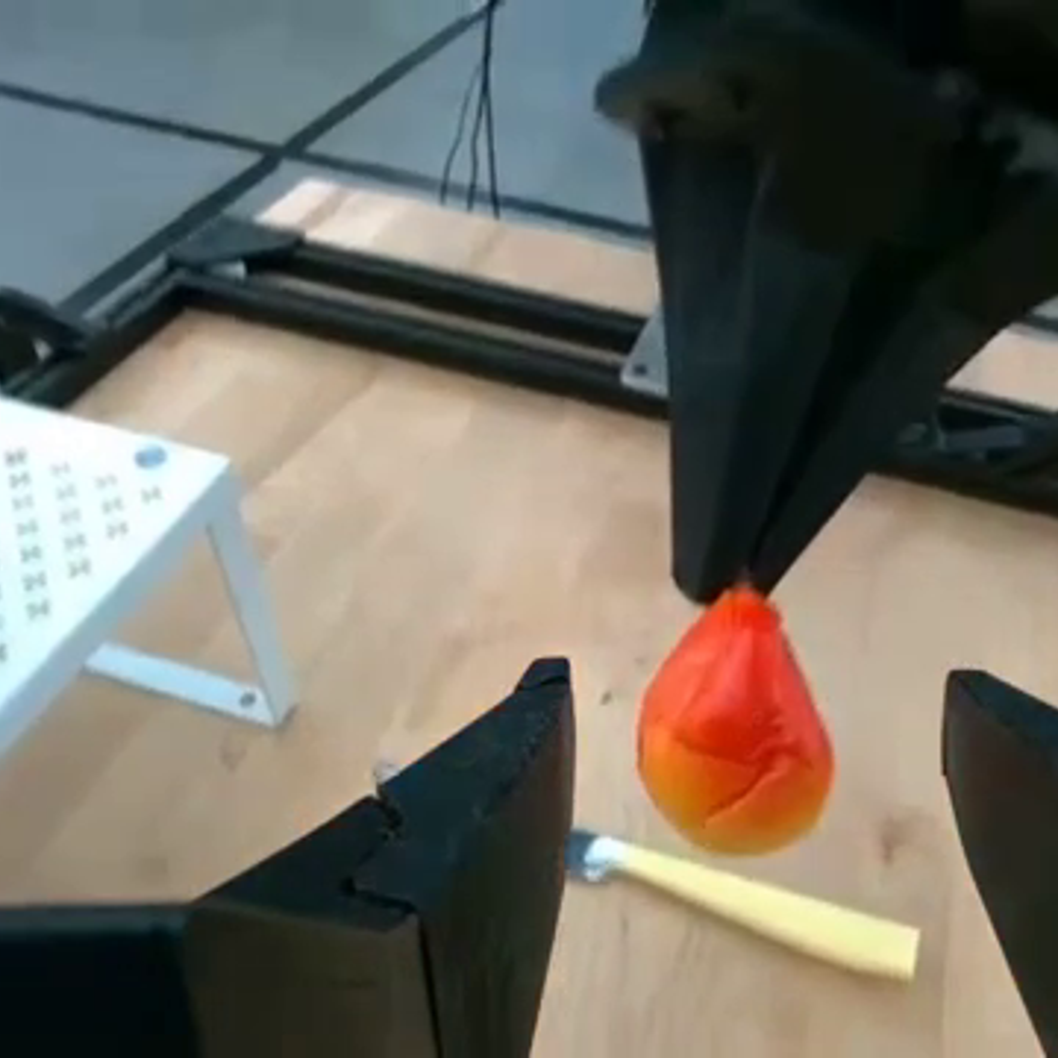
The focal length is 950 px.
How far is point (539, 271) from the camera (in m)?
0.65
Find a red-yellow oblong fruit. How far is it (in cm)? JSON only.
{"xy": [733, 736], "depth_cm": 12.6}
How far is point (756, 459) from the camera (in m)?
0.14
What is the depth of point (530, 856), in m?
0.08
